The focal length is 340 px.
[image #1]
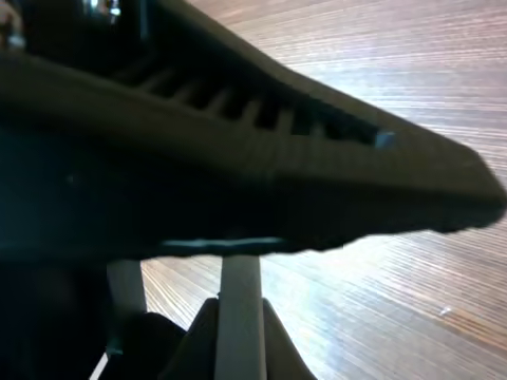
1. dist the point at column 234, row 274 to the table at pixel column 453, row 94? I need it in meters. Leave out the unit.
0.286
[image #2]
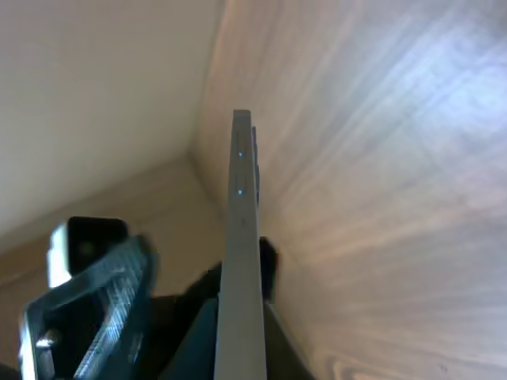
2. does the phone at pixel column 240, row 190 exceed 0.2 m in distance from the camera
no
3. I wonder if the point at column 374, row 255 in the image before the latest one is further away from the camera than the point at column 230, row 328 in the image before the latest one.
yes
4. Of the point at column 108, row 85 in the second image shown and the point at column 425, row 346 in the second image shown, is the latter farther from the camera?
no
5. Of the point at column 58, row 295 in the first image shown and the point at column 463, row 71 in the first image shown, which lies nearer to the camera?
point at column 58, row 295 in the first image shown
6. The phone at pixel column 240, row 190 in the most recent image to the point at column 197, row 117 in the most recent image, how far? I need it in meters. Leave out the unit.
0.659
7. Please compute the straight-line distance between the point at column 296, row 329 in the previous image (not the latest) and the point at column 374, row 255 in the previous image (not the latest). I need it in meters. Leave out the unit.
0.107
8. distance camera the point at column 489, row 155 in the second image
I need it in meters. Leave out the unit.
0.269
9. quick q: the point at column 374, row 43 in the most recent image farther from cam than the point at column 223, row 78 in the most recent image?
no
